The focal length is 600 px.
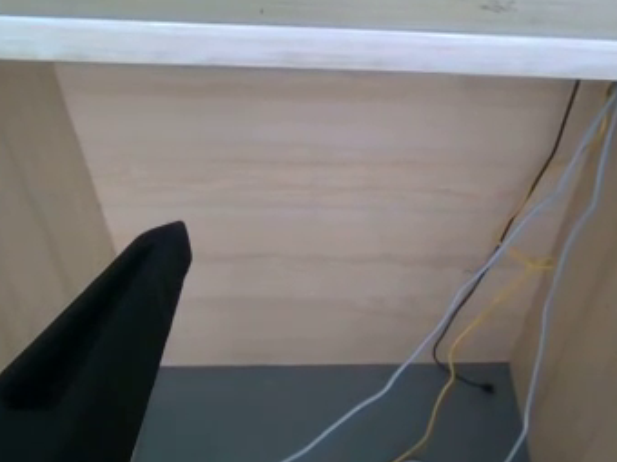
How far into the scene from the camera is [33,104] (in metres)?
0.735

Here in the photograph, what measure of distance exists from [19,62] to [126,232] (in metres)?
0.325

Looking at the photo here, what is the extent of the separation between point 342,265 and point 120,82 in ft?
1.425

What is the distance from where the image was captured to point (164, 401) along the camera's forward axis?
115.8 cm

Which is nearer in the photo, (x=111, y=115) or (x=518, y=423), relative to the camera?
(x=111, y=115)

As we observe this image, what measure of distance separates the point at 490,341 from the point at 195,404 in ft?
1.897

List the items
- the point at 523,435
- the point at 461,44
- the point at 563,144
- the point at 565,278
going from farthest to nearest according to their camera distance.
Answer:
the point at 523,435 → the point at 565,278 → the point at 563,144 → the point at 461,44

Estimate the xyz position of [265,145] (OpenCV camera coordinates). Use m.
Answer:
(-0.057, -0.114, 0.842)

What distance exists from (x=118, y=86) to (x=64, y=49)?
0.542 m

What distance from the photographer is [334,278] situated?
1.025 metres

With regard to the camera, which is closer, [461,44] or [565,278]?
[461,44]

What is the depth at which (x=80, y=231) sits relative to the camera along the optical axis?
0.861 meters

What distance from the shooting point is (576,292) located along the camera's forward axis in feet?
2.849

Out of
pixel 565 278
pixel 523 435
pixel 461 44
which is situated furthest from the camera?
pixel 523 435

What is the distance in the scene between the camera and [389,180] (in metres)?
0.876

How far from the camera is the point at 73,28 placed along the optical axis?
10.50 inches

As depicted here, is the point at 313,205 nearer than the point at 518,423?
Yes

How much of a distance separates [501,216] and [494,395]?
1.333 ft

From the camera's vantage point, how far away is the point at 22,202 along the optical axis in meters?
0.705

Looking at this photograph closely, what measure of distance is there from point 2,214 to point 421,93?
50.3 cm

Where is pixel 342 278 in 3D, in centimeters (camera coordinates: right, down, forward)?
(5.7, 8.4, 102.5)

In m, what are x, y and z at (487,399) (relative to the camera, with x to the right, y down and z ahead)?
(0.345, 0.329, 1.114)

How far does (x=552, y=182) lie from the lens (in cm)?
84.2
